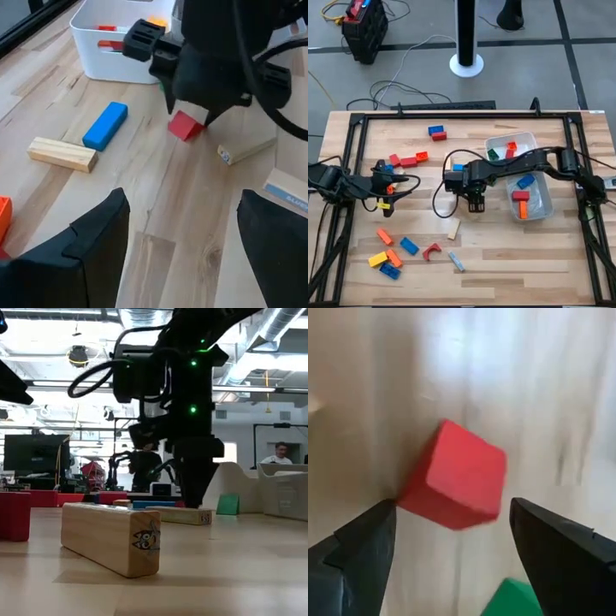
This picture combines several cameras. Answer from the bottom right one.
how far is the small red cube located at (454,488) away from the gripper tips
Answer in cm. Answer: 2.0 cm from the fingertips.
